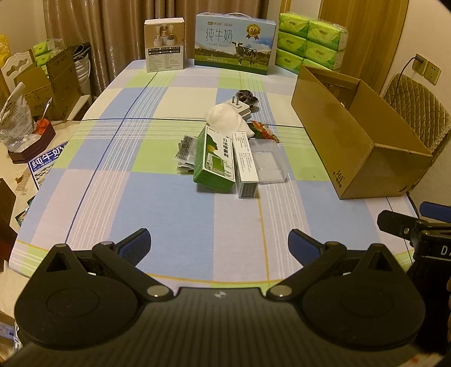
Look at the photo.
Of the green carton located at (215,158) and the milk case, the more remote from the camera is the milk case.
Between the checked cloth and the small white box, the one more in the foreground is the checked cloth.
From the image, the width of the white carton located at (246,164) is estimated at 3.1 centimetres.
